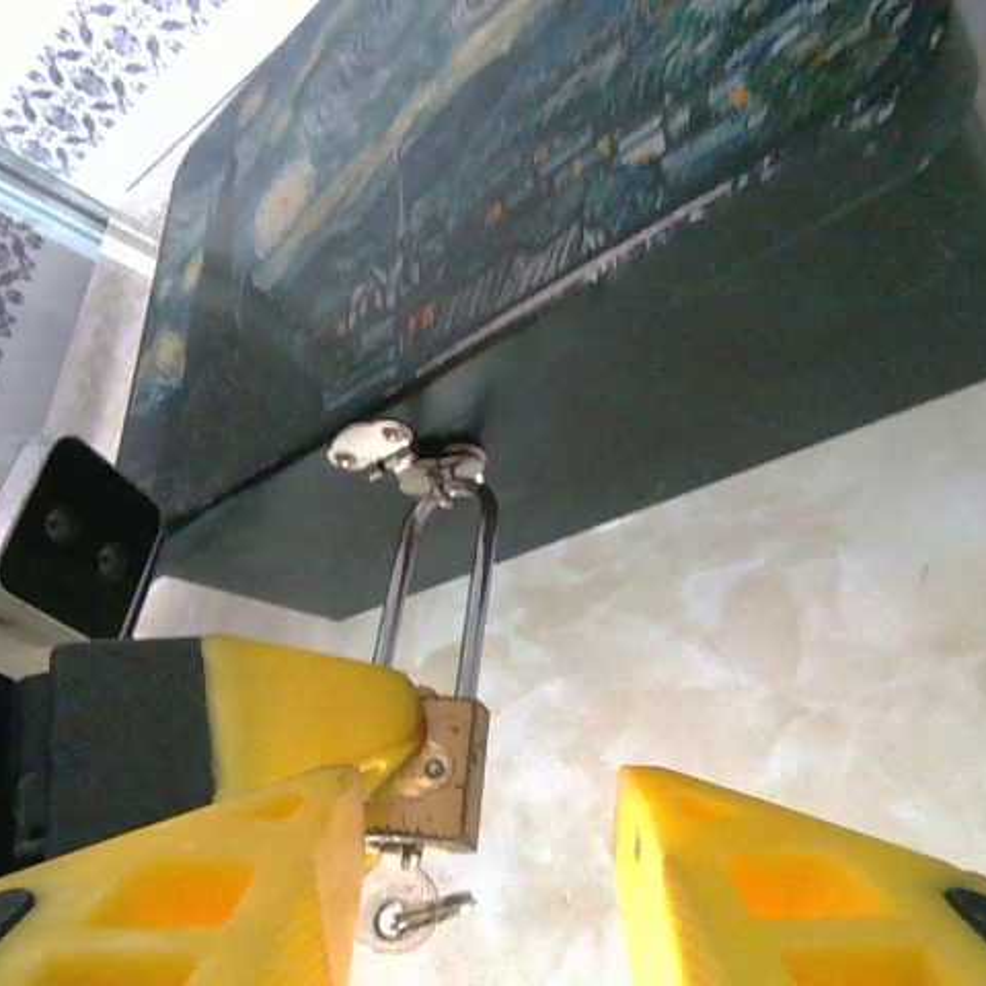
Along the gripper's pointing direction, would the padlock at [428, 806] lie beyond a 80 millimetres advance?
no
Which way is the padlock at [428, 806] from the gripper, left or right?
left
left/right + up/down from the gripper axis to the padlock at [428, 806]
left 10 millimetres, down 36 millimetres
